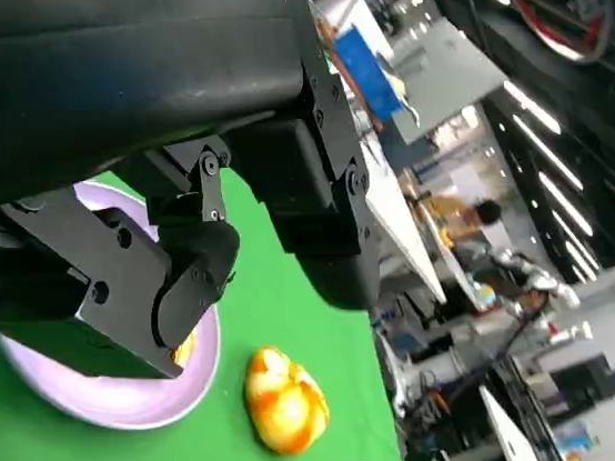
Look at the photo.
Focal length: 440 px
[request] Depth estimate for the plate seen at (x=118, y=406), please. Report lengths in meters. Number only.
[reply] 0.30
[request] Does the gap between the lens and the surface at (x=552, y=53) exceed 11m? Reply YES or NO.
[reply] NO.
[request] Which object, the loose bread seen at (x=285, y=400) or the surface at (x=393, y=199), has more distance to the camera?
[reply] surface at (x=393, y=199)
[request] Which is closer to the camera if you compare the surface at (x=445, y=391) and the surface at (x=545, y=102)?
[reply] surface at (x=445, y=391)
